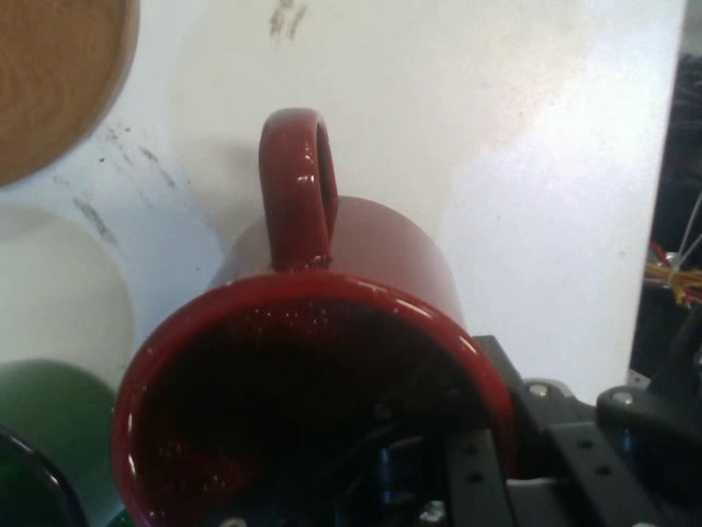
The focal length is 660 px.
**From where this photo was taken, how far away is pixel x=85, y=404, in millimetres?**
254

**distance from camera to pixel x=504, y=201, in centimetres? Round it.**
27

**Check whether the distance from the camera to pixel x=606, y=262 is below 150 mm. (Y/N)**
N

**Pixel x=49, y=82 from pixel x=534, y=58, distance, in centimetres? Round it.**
19

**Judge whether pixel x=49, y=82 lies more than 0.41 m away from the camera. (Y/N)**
N

